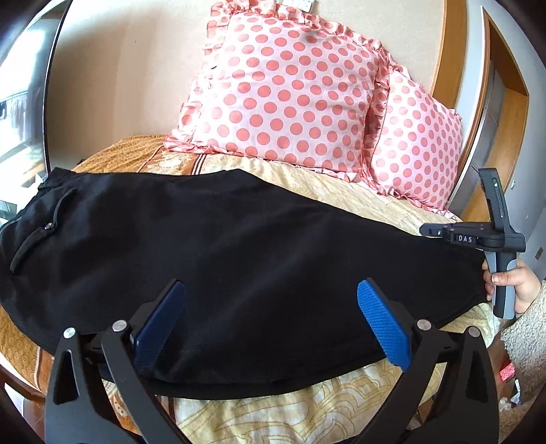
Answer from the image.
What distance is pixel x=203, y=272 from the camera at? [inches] About 6.2 inches.
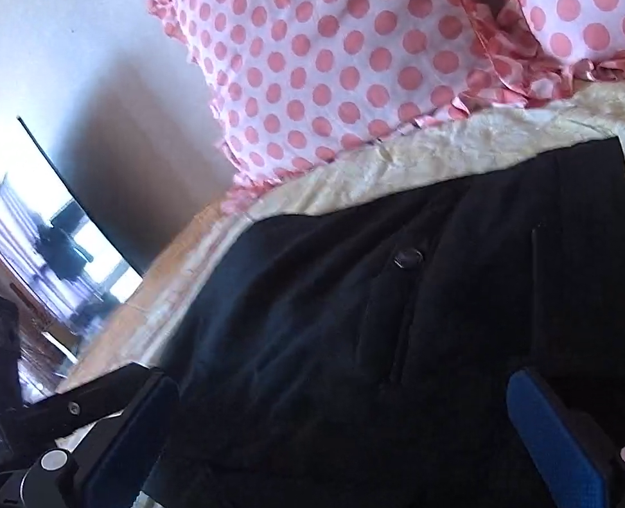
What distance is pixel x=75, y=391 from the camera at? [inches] About 5.8 inches.
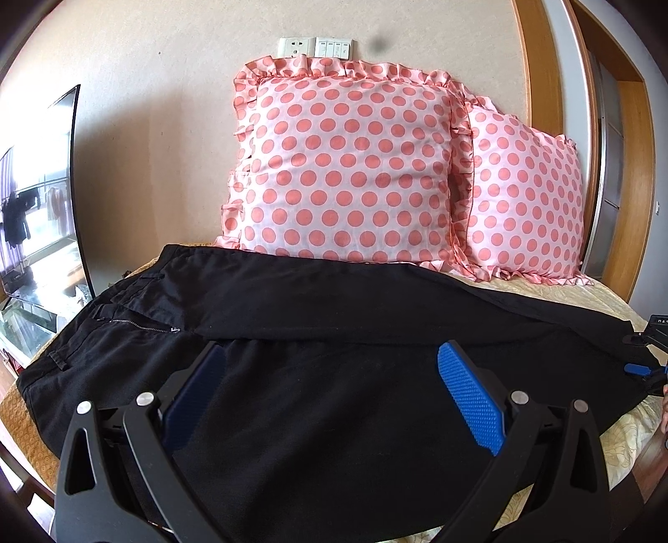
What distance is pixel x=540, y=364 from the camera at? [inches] About 8.5 inches.
